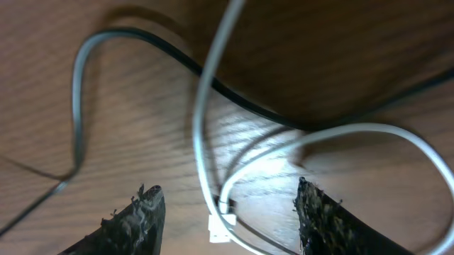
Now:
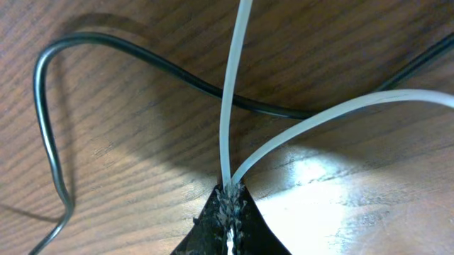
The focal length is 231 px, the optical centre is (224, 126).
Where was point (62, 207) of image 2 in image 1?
[69, 166]
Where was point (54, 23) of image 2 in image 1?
[102, 10]
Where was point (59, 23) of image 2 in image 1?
[107, 11]
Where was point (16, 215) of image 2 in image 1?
[18, 168]
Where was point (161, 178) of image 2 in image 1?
[168, 155]
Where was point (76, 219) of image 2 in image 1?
[80, 179]
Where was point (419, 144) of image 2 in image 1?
[373, 160]
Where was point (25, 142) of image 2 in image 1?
[47, 105]
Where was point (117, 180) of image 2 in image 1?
[127, 151]
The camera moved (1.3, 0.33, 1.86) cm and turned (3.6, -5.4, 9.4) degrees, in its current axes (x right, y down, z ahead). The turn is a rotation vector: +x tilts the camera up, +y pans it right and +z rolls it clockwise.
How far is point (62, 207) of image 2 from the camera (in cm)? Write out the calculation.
In image 1: (69, 166)
Lens distortion: small
Corrected for the turn = (69, 166) rotated by (-3.6, 5.4, -9.4) degrees = (106, 201)
Parallax in x = 106 - 62 = 44 px
Pixels from centre = 106 - 224 = -118 px
Depth = (focal length * move right - pixels from centre * move ahead) / parallax = (231 * 1.3 - (-118) * 1.86) / 44 = (300.3 - (-219.48)) / 44 = 519.78 / 44 = 11.8 cm
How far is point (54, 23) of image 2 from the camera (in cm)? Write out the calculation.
In image 1: (102, 10)
Lens distortion: small
Corrected for the turn = (102, 10) rotated by (-3.6, 5.4, -9.4) degrees = (117, 50)
Parallax in x = 117 - 54 = 63 px
Pixels from centre = 117 - 224 = -107 px
Depth = (focal length * move right - pixels from centre * move ahead) / parallax = (231 * 1.3 - (-107) * 1.86) / 63 = (300.3 - (-199.02)) / 63 = 499.32 / 63 = 7.9 cm
